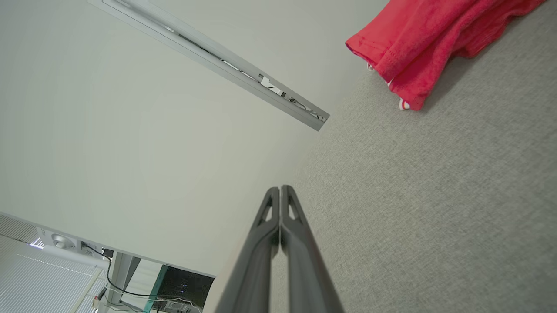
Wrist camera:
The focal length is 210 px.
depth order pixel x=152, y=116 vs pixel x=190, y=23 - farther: Pixel x=152, y=116.
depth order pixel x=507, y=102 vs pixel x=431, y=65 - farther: Pixel x=431, y=65.
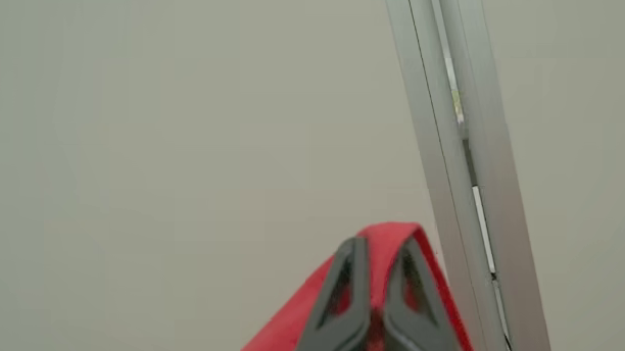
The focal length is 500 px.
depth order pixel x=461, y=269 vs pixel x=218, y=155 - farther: Pixel x=218, y=155.
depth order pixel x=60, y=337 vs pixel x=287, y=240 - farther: Pixel x=60, y=337.
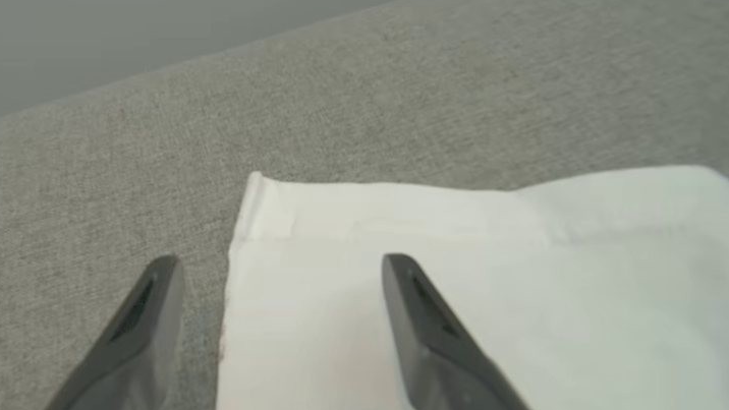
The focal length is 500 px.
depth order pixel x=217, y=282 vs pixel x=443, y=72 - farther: Pixel x=443, y=72.
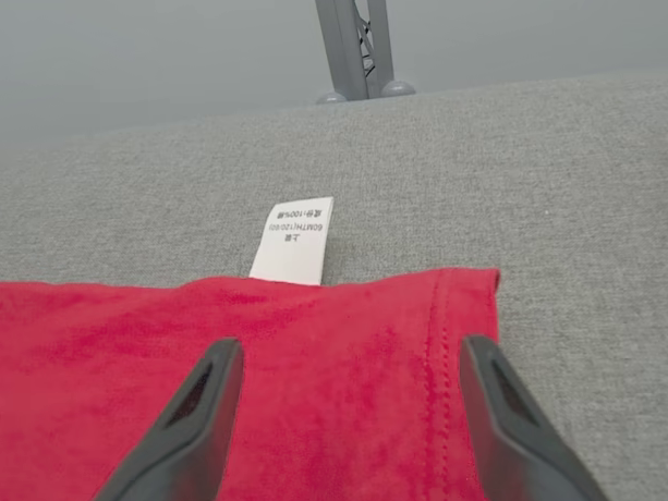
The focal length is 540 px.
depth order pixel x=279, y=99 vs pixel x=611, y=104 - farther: Pixel x=279, y=99.
